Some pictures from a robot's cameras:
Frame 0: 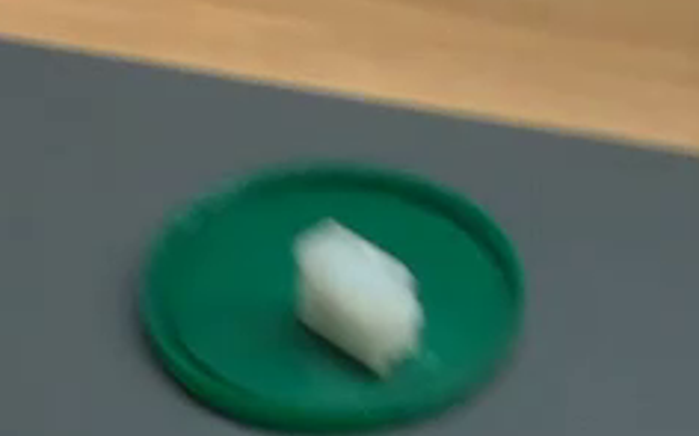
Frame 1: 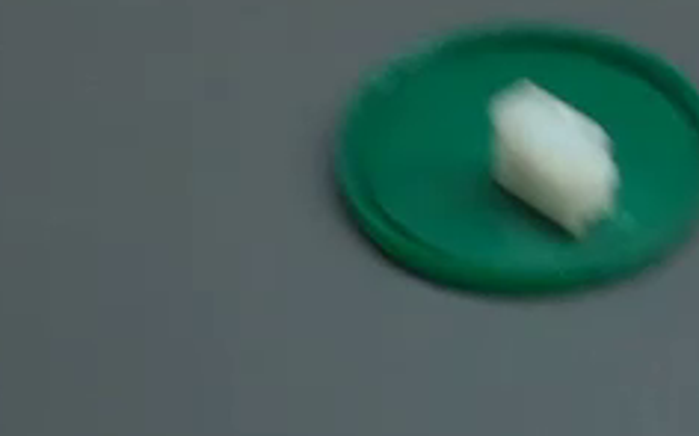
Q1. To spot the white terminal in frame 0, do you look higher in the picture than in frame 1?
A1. no

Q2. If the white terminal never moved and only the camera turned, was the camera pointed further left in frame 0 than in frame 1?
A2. no

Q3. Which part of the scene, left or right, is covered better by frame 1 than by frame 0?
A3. left

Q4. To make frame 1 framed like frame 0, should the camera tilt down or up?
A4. up

